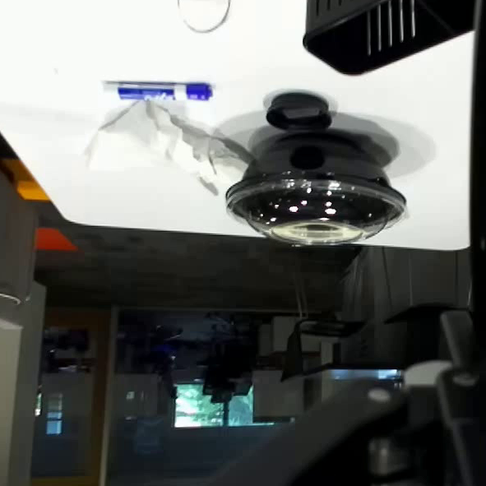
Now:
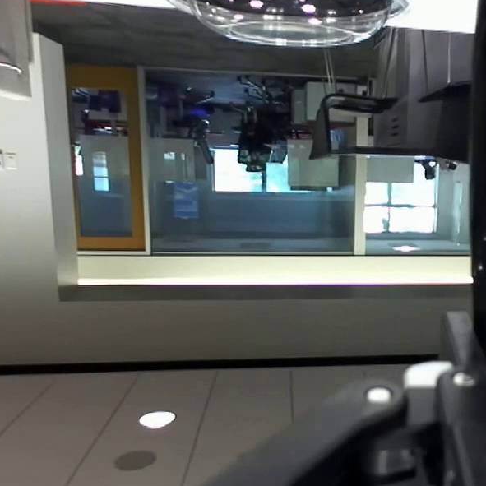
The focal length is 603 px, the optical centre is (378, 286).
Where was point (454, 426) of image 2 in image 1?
on the gripper
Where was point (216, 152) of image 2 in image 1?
[179, 388]
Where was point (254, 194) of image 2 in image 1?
[215, 428]
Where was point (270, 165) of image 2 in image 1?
[234, 398]
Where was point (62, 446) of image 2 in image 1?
out of view
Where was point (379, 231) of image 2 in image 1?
hidden
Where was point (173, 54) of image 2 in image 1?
[150, 295]
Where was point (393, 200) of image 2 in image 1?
hidden
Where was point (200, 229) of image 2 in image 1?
[160, 464]
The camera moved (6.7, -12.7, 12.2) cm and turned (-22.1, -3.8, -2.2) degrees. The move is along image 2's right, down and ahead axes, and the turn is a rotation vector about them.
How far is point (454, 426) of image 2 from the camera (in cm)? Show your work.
Same point in image 1: it moves with the camera, so can't triangulate
Estimated depth ≈ 10.5 cm
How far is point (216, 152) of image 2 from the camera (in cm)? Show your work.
Same point in image 1: (179, 388)
Lens distortion: small
Corrected for the turn = (179, 388) rotated by (22.1, 3.8, 2.2) degrees = (222, 146)
Parallax in x = 222 − 216 = 6 px, too small to triangulate
Estimated depth ≈ 619.0 cm
